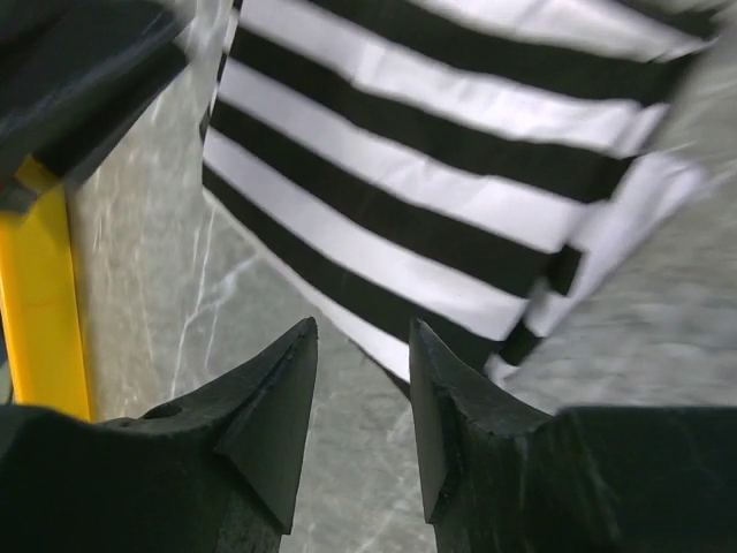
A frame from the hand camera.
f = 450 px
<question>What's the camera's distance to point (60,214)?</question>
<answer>0.402 m</answer>
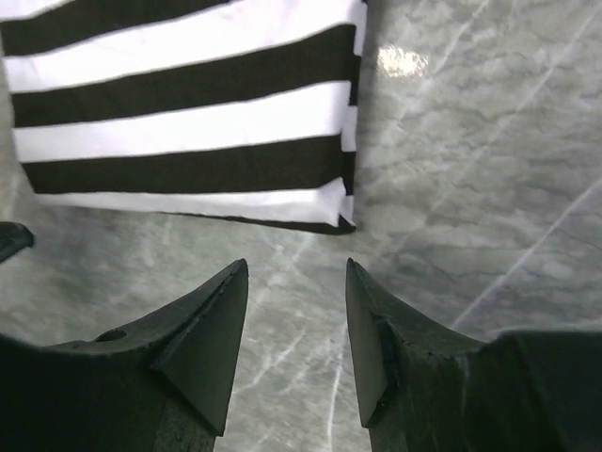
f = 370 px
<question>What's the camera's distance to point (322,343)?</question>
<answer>0.197 m</answer>
